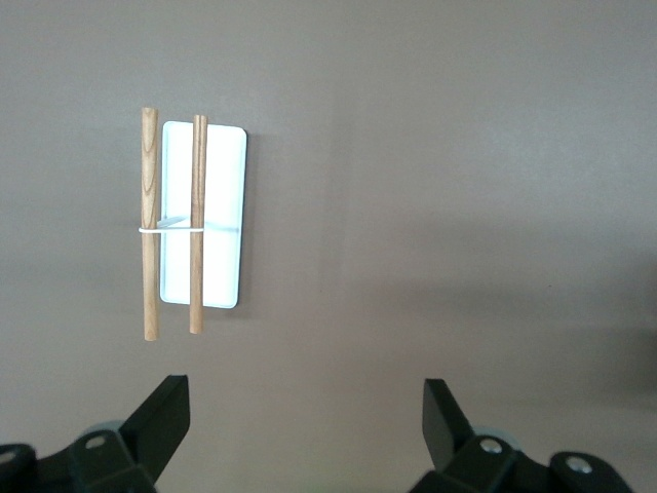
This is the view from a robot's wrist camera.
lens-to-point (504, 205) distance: 52.0 cm
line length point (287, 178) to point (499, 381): 41.1 cm
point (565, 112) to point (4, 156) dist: 72.8 cm
